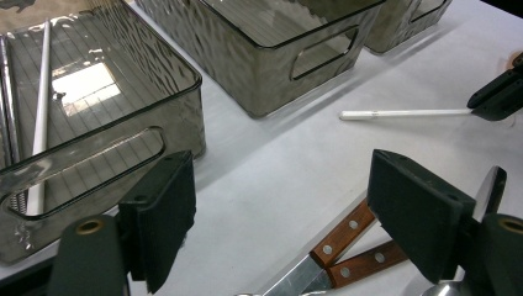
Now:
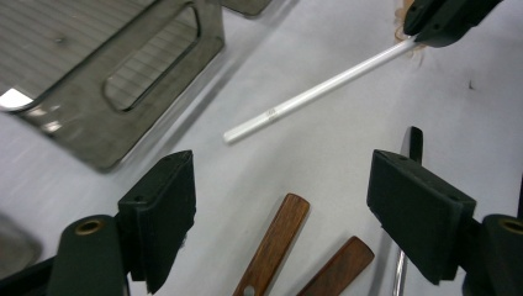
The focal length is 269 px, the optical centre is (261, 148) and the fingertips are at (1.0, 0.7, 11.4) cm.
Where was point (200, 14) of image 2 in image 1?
[357, 35]
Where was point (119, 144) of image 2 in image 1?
[276, 100]
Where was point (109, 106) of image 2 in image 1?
[289, 72]
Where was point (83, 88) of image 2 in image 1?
[286, 54]
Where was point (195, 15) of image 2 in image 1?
[355, 35]
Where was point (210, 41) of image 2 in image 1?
[350, 57]
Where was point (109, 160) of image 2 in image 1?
[264, 110]
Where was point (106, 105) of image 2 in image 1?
[289, 71]
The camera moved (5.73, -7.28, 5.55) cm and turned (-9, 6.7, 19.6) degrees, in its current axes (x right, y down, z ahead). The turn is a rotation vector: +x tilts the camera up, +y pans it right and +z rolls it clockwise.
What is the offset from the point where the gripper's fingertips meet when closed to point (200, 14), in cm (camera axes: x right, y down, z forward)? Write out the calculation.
Same point in image 1: (357, 35)
Lens distortion: small
Without the rotation = (357, 35) rotated by (9, -6.7, -19.6) degrees = (277, -37)
Disparity in x = 277 − 200 = 77 px
Pixels from centre = 277 − 261 = 16 px
Depth = (focal length × move right − pixels from centre × move ahead) / disparity = (269 × 5.73 − 16 × 5.55) / 77 = (1541.37 − 88.8) / 77 = 1452.57 / 77 = 18.9 cm
Right of the camera = (x − centre x) × depth / focal length = (200 − 261) × 18.9 / 269 = -4.3 cm
Down from the camera = (y − centre y) × depth / focal length = (14 − 148) × 18.9 / 269 = -9.4 cm
Offset = (right, down, depth) − fingertips = (-4.3, -9.4, 18.9) − (1.0, 0.7, 11.4) = (-5.3, -10.1, 7.5) cm
Would closing now pinch that exact spot? no
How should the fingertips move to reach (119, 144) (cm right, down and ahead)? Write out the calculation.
Same point in image 1: (276, 100)
Lens distortion: small
Without the rotation = (276, 100) rotated by (9, -6.7, -19.6) degrees = (220, 58)
Disparity in x = 220 − 119 = 101 px
Pixels from centre = 220 − 261 = -41 px
Depth = (focal length × move right − pixels from centre × move ahead) / disparity = (269 × 5.73 − (-41) × 5.55) / 101 = (1541.37 − (-227.55)) / 101 = 1768.92 / 101 = 17.5 cm
Right of the camera = (x − centre x) × depth / focal length = (119 − 261) × 17.5 / 269 = -9.2 cm
Down from the camera = (y − centre y) × depth / focal length = (144 − 148) × 17.5 / 269 = -0.3 cm
Offset = (right, down, depth) − fingertips = (-9.2, -0.3, 17.5) − (1.0, 0.7, 11.4) = (-10.2, -1.0, 6.1) cm
Would closing now pinch that exact spot? no
